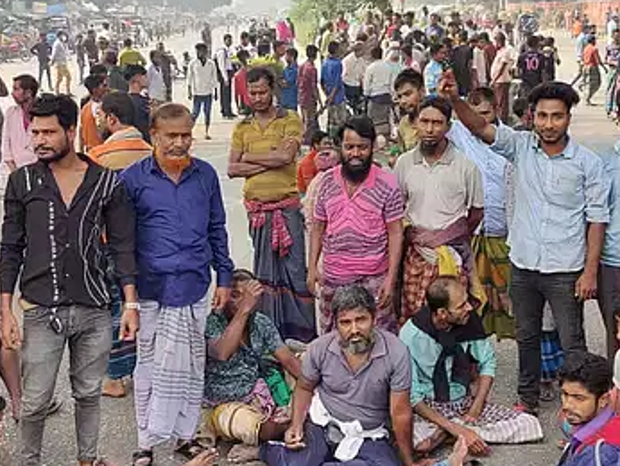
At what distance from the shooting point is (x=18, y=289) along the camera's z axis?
451cm

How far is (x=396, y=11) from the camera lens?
2332 cm

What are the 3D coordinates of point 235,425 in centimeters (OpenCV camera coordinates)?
(-38, 100, 510)

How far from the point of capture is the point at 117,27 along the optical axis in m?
65.3

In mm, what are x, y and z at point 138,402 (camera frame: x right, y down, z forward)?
(-865, 857, 4990)

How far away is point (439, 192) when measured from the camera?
532 centimetres

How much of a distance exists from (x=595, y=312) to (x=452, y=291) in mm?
2617

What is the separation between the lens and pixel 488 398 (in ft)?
18.1

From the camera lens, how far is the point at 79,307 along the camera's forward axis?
176 inches

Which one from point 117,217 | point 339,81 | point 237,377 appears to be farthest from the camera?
point 339,81

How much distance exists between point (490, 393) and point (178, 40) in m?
68.7

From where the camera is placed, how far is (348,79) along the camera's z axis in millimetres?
15410

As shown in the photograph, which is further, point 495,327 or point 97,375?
point 495,327

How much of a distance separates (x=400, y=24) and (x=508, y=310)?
14.5 meters

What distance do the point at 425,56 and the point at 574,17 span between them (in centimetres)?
3610

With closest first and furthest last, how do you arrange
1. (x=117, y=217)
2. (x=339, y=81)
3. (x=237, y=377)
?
(x=117, y=217), (x=237, y=377), (x=339, y=81)

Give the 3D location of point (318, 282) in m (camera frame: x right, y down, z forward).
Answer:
(0.05, 0.27, 5.45)

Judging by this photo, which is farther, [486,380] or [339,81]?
[339,81]

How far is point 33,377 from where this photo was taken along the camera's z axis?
449 centimetres

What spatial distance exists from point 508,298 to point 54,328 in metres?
2.82

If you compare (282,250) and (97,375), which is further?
(282,250)

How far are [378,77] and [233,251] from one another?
5847 millimetres

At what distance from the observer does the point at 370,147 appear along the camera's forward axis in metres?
5.20
